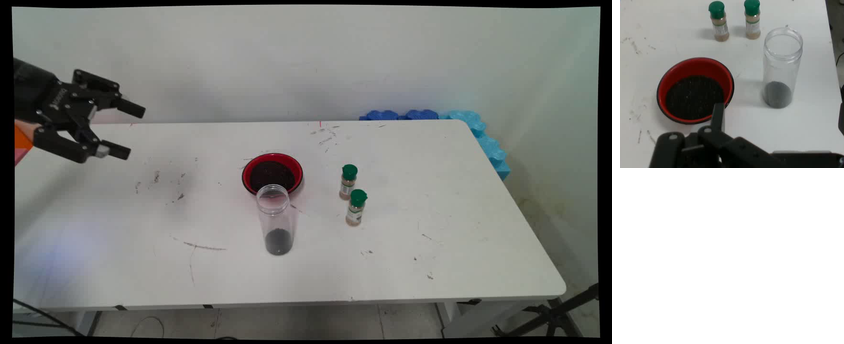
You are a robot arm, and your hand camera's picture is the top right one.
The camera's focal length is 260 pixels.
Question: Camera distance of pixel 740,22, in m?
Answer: 0.692

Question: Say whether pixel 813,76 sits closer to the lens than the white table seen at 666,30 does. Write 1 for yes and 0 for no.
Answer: 1

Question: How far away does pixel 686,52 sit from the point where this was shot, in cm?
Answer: 65.4

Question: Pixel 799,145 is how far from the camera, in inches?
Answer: 19.6

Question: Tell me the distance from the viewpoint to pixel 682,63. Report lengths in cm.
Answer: 56.1

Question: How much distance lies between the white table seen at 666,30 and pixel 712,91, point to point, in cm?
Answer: 25.2

